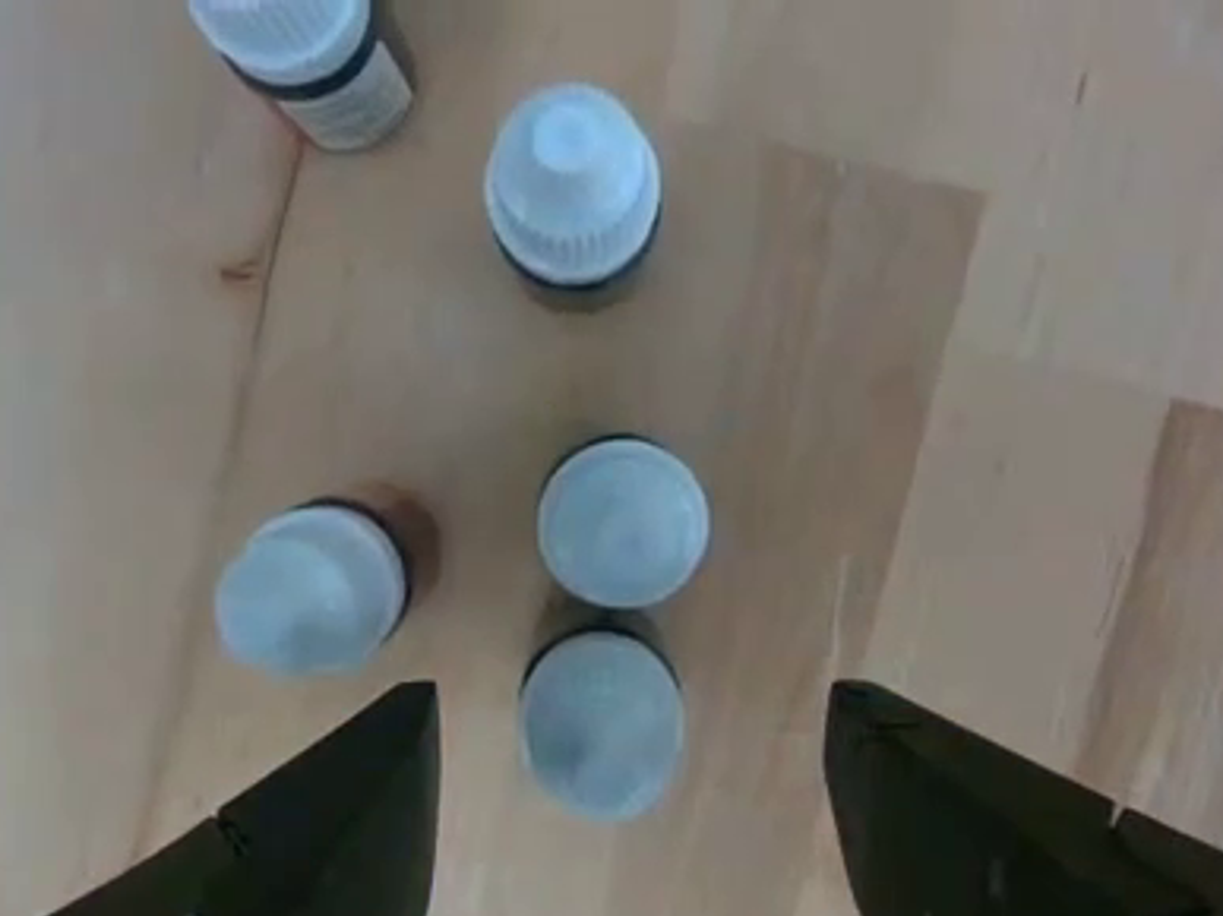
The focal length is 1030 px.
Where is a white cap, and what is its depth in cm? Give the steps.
Pixel: (573, 172)
Edge pixels: (571, 83), (571, 282)
Apparent size = 282 − 83 = 199 px
True size ≈ 1.8 cm
Distance from the camera = focal length × true size / apparent size = 1030 × 1.8 / 199 = 9.3 cm
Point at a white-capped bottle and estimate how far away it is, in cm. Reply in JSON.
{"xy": [342, 83], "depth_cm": 11.2}
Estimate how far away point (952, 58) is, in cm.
12.9
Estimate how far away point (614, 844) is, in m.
0.146
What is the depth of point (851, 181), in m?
0.132
